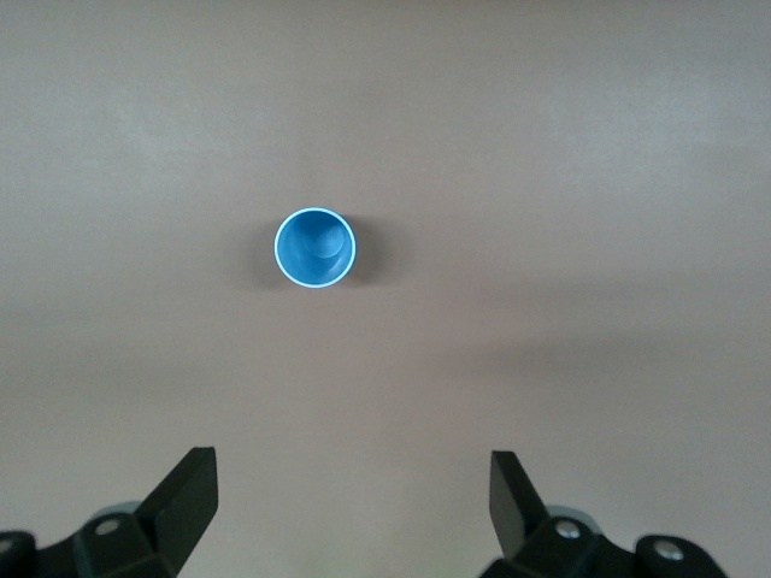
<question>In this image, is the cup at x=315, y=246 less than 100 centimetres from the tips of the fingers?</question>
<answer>yes</answer>
